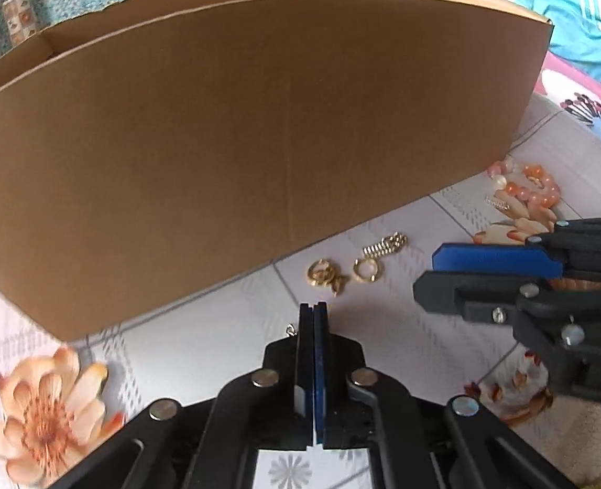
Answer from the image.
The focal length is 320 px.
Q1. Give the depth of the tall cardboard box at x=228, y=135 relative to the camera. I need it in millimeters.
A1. 86

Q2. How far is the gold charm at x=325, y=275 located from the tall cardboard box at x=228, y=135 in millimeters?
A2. 77

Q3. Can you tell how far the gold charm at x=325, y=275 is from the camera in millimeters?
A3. 141

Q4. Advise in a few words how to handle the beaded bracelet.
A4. Lift gently, without pulling the beads.

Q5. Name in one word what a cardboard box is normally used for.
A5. Storage

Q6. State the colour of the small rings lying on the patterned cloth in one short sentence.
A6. The small rings are gold.

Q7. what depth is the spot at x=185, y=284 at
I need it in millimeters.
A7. 128

